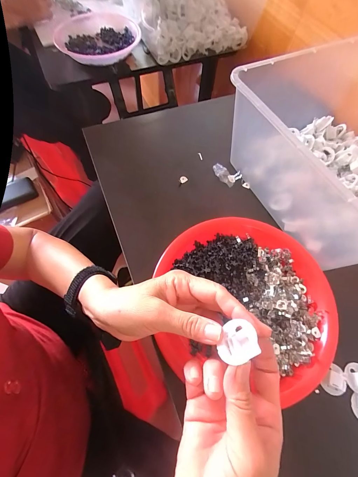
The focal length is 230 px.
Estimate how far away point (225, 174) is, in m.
0.39
